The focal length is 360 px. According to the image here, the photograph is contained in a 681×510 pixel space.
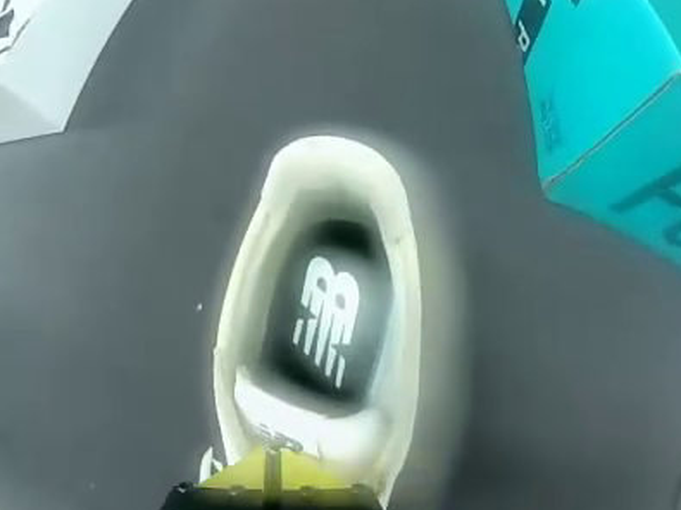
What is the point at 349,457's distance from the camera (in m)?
0.096

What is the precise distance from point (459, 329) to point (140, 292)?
20.7cm

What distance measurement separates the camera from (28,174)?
0.235 m

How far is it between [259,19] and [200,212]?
0.188 metres

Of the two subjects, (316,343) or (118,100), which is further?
(118,100)

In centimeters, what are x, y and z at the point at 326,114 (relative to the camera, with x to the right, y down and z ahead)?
(-0.7, -9.9, 24.3)

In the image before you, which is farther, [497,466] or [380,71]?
[380,71]

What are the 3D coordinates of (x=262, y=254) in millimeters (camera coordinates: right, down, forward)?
(-30, -1, 139)

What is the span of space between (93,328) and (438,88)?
0.306 metres

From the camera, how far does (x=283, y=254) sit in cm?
15.0

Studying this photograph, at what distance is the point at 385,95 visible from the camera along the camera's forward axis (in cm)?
24.8

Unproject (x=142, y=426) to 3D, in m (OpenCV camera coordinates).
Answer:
(-0.129, 0.111, 0.194)

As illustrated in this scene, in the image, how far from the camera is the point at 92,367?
0.201 metres

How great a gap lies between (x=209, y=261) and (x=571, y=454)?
0.289 metres

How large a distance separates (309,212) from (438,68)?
19.6 cm

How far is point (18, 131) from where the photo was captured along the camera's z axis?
23.0 centimetres

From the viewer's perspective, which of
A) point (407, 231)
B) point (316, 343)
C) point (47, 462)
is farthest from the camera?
point (47, 462)

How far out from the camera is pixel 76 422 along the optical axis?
191 mm

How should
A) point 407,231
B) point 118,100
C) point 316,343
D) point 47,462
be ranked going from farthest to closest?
point 118,100, point 47,462, point 316,343, point 407,231

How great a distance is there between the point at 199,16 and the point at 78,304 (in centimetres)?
27.6

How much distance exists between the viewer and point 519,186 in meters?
0.235

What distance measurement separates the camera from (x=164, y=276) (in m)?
0.216

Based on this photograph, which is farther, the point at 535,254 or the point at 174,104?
the point at 174,104
